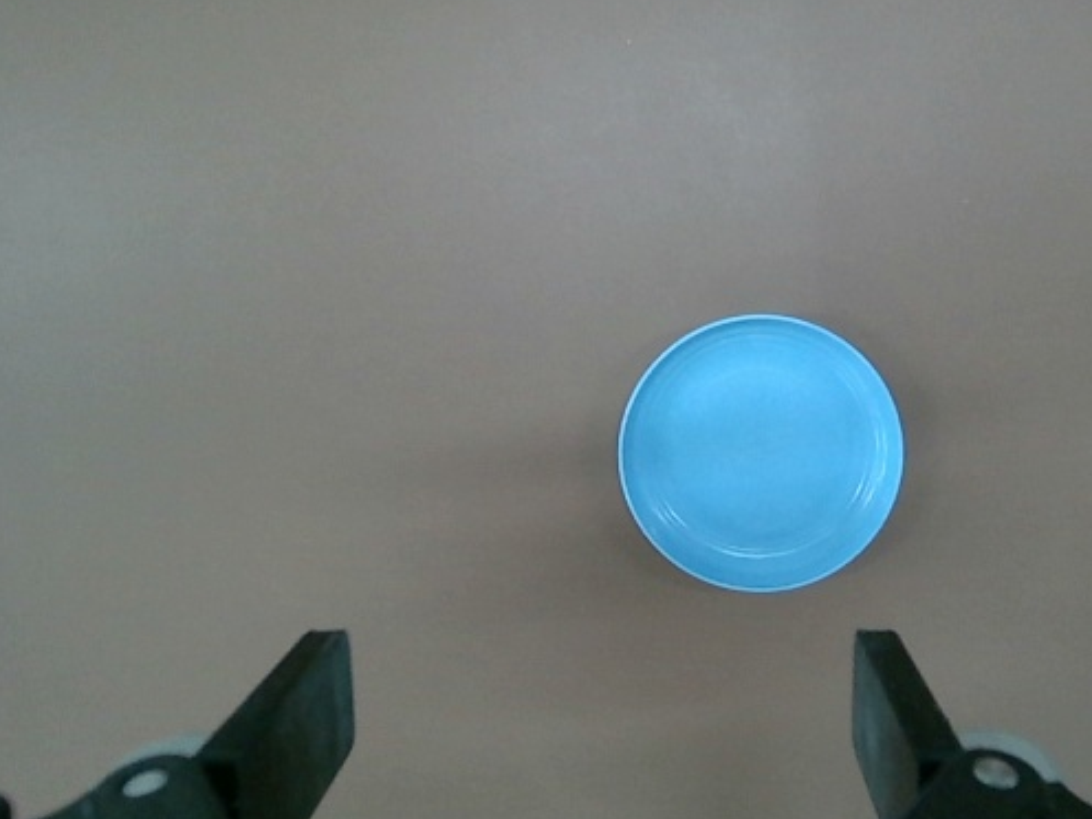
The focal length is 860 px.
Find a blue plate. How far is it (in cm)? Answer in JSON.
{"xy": [762, 450], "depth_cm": 61.2}
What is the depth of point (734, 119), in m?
0.595
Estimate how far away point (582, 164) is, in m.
0.602
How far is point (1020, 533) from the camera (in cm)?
61.6
